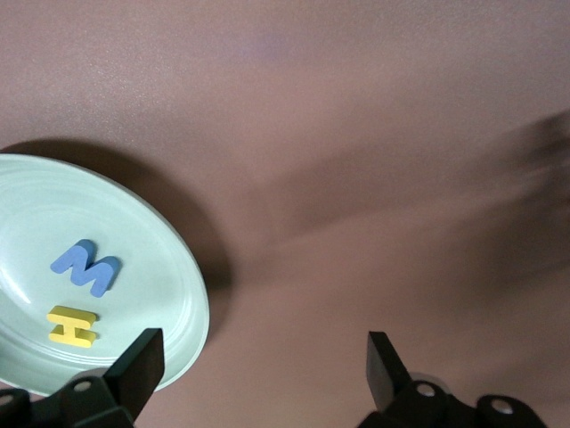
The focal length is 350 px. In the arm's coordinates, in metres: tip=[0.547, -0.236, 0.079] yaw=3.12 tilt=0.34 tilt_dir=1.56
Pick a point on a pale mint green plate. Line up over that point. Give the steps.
Pale mint green plate: at (56, 204)
Going straight down, the gripper lands at: (272, 256)
Offset right in the image ≈ -0.137 m
Offset up in the image ≈ 0.044 m
Image right, in the arm's axes = (cos(yaw), sin(yaw)) = (cos(3.12), sin(3.12)) = (-1.000, 0.022)
Image up, in the arm's axes = (-sin(yaw), cos(yaw)) = (-0.022, -1.000)
Move = offset right × image right + offset up × image up = -0.137 × (-1.000, 0.022) + 0.044 × (-0.022, -1.000) = (0.136, -0.047) m
New position = tip + move = (0.547, -0.236) + (0.136, -0.047) = (0.683, -0.283) m
Distance to move = √(0.136² + (-0.047)²) = 0.144 m
Lined up to begin with (within 0.02 m)? 0.144 ≥ 0.02, so no
